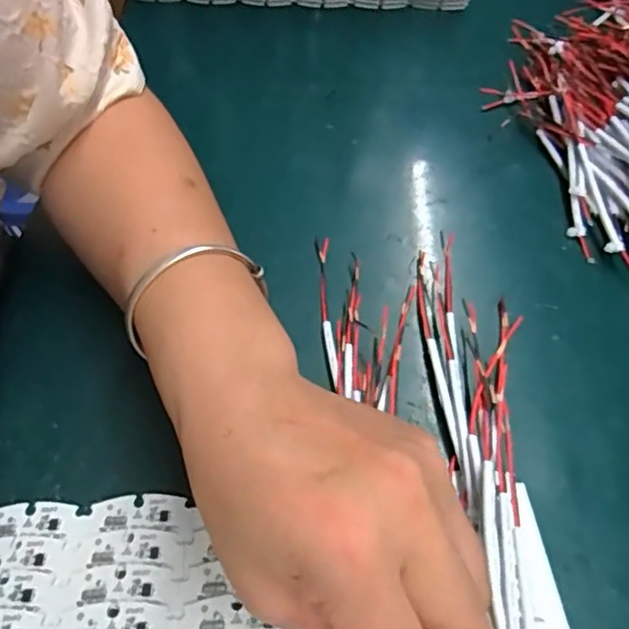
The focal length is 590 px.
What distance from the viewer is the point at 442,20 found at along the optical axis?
1.595 feet

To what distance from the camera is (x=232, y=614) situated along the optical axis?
0.241 metres

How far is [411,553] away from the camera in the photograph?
0.173 meters

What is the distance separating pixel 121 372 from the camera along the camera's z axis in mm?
304

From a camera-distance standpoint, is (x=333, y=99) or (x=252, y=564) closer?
(x=252, y=564)

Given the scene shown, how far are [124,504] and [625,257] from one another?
292mm

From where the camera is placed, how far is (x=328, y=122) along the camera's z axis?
41.3cm

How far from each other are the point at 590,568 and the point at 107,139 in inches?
11.49

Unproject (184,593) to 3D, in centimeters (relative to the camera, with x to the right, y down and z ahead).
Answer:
(-5.4, 11.3, 24.7)

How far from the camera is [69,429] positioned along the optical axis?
29.3 cm

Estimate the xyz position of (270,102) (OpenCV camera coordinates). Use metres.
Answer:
(-0.034, -0.166, 0.444)

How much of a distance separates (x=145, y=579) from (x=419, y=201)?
0.855ft

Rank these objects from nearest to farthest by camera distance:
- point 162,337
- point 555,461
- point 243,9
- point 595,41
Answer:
point 162,337
point 555,461
point 595,41
point 243,9

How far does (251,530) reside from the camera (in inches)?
7.15

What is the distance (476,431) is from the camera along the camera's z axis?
0.272 metres

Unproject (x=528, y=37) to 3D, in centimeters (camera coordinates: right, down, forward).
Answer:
(16.3, -21.3, 44.4)

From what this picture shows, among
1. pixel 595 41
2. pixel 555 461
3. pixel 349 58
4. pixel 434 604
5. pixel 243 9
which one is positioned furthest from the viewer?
pixel 243 9

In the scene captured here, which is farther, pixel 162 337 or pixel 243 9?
pixel 243 9

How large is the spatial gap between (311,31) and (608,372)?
34.4 cm

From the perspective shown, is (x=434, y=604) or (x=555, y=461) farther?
(x=555, y=461)

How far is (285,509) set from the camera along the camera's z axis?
173mm

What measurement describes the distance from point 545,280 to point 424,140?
0.134m
